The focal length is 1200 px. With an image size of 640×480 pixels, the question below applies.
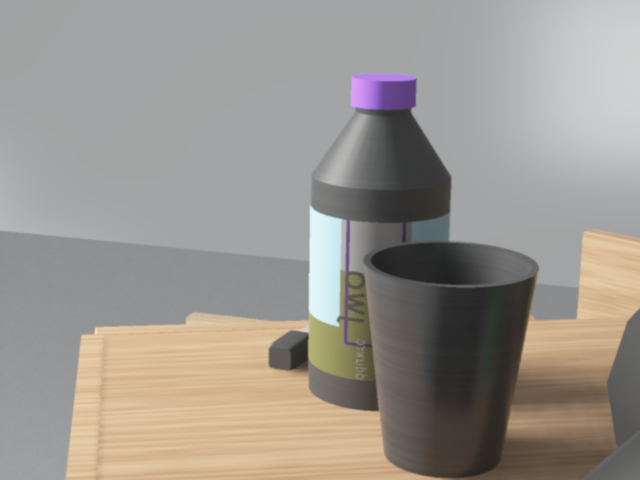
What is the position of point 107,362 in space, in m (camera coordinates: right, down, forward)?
(-0.110, 0.063, 0.621)

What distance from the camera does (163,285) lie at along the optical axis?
203.26 inches

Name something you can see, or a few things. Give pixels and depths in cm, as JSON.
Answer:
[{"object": "plug", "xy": [289, 350], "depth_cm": 60.7}, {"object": "cup", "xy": [447, 351], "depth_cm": 47.4}]

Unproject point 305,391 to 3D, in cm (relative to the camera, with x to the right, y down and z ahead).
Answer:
(-0.7, 7.4, 58.6)

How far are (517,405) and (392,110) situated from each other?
153 mm

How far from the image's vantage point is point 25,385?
400.6cm

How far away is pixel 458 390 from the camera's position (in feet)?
1.574

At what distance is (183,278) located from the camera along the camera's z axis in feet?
17.297

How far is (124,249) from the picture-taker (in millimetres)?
5735

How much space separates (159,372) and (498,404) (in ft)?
0.636

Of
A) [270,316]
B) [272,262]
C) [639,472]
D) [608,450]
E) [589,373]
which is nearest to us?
[639,472]

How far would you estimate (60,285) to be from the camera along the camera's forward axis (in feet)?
16.855

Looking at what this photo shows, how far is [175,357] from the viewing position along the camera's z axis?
0.630 meters

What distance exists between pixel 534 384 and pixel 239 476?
7.01 inches

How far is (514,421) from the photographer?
554mm

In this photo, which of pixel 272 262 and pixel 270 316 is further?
pixel 272 262

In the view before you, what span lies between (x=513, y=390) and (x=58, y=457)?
313.1cm

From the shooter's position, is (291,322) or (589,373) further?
(291,322)
